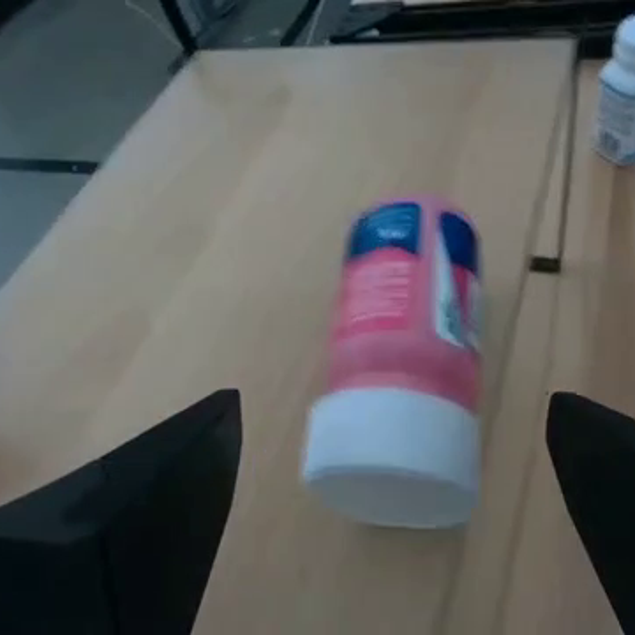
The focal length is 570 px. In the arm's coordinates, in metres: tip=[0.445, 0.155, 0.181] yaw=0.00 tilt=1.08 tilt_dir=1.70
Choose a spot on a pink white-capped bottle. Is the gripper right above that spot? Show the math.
Pink white-capped bottle: pixel (392, 447)
Going straight down, the gripper lands at: (409, 426)
Error right in the picture ~ -0.004 m
Error up in the picture ~ -0.003 m
Picture right, in the arm's axes = (cos(yaw), sin(yaw)) = (cos(0.00), sin(0.00)) = (1.000, 0.000)
Picture up, in the arm's axes = (-sin(yaw), cos(yaw)) = (0.000, 1.000)
Move = error right * picture right + error up * picture up = -0.004 * (1.000, 0.000) + (-0.003) * (0.000, 1.000) = (-0.004, -0.003) m
Goal = tip + move = (0.445, 0.155) + (-0.004, -0.003) = (0.441, 0.152) m
Distance to move = sqrt((-0.004)**2 + (-0.003)**2) = 0.005 m
Lined up (within 0.02 m)? 0.005 < 0.02, so yes
